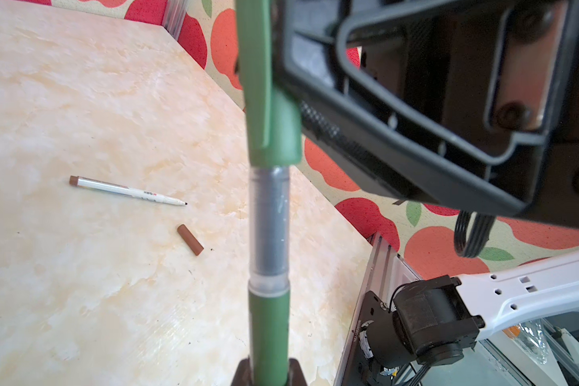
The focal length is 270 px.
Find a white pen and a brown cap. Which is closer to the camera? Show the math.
White pen: at (76, 180), depth ~ 29.7 cm
Brown cap: at (196, 247), depth ~ 33.3 cm
Compare the depths: 29.7 < 33.3
Closer: white pen
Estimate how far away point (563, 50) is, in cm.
6.6
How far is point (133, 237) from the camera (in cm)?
30.5
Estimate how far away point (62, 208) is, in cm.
28.0
